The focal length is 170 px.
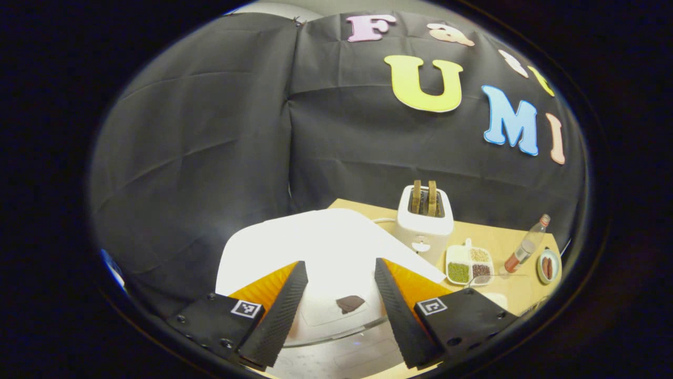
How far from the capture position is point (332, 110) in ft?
2.325

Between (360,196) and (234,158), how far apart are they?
2.130ft

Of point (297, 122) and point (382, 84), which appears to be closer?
point (382, 84)

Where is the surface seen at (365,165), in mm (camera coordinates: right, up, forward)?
(127, 147, 771)

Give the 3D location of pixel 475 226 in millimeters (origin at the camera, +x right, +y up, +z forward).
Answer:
(595, -168, 533)

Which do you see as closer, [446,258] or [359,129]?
[446,258]

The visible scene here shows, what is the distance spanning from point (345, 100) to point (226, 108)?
1.777 feet

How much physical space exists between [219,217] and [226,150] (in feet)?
1.151

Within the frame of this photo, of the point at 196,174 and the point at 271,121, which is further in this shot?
the point at 271,121

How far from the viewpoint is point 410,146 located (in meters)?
0.648

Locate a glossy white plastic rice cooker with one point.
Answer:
[326,247]

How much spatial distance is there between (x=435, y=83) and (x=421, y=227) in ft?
2.192

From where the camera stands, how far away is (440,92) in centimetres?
48.7

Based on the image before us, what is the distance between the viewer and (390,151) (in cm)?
69.5

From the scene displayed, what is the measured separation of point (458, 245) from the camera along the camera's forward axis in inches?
17.54

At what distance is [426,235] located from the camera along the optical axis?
31.8 cm

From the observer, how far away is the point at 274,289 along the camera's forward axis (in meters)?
0.088

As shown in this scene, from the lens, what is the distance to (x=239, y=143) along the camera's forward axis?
0.632 metres
